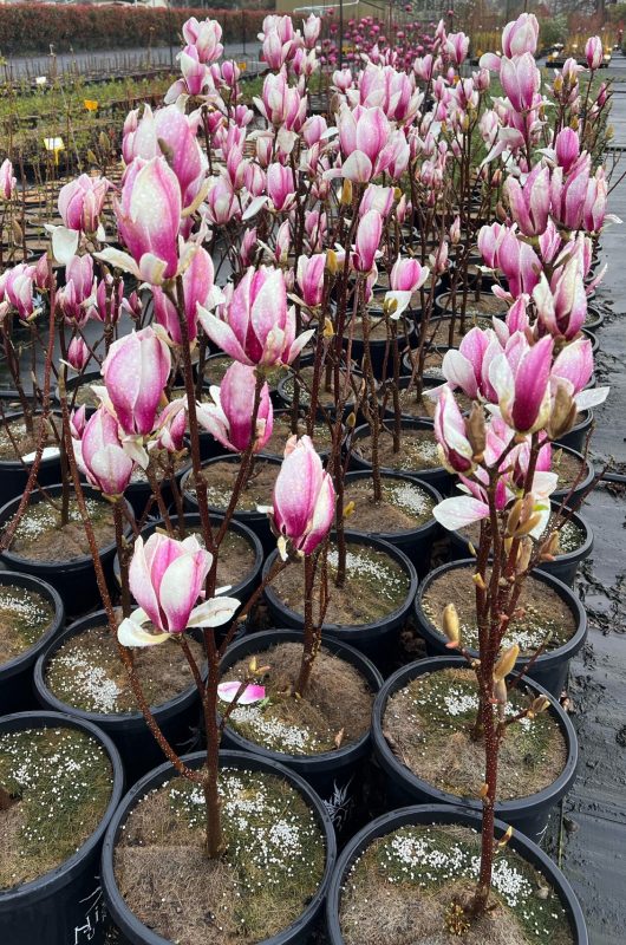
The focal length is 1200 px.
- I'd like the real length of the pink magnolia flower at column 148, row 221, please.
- Estimated 0.13 m.
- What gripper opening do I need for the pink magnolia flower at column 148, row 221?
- Looks like 0.07 m.
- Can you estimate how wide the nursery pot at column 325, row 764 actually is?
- About 0.34 m, judging by the image.
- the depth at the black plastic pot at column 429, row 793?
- 1.78 m, roughly.
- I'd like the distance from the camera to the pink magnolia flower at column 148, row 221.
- Depth: 1.29 m.
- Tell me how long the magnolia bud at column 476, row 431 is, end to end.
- Looks like 0.06 m.
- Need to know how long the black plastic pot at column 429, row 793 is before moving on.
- That's around 0.31 m.
